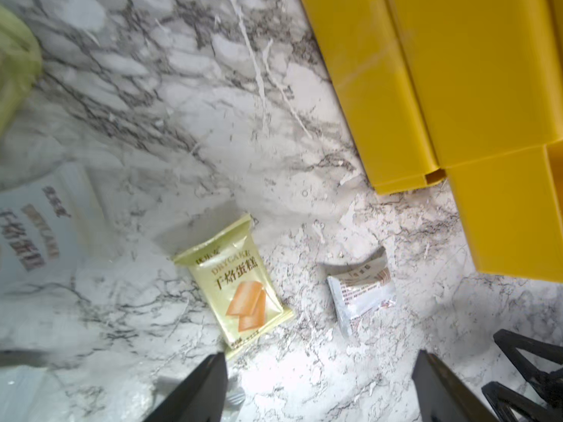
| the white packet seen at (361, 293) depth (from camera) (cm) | 20.1 |
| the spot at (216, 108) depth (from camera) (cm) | 19.4 |
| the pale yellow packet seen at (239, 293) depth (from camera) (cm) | 17.4 |
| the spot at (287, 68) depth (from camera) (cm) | 21.8 |
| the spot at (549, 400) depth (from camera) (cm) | 20.3 |
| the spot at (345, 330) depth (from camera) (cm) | 20.0 |
